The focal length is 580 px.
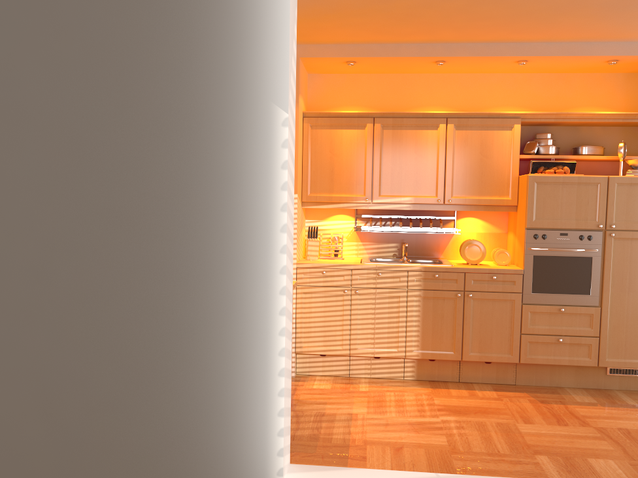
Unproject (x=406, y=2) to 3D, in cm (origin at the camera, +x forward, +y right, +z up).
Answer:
(360, 54, 146)

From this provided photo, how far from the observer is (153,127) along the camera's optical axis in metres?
1.14

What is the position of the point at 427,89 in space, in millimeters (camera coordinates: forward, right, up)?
(5122, 959, 1317)

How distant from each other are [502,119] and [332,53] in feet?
4.88

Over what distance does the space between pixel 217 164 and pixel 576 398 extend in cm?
416

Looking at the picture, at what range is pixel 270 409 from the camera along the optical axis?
3.80ft

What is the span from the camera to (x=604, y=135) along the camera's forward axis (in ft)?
16.4

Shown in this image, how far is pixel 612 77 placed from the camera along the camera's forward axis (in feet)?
16.3

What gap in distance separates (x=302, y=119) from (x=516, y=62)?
1784mm

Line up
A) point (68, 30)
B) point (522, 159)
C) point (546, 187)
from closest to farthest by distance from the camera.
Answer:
point (68, 30), point (546, 187), point (522, 159)

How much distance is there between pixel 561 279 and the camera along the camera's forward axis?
4.55m

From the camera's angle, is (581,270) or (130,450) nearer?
(130,450)

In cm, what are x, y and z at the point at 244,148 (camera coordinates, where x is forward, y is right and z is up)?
(113, -15, 18)

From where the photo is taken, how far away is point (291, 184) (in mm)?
1185

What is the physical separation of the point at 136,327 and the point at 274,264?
312mm

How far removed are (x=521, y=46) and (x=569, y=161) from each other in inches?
38.8

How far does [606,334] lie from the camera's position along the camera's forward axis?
4536 millimetres

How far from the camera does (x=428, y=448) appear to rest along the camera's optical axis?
11.4 ft

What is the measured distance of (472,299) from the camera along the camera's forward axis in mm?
4619

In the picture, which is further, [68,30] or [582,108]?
[582,108]

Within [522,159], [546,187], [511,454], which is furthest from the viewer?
[522,159]

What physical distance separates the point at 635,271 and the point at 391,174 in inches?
80.2

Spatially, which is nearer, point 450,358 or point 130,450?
point 130,450
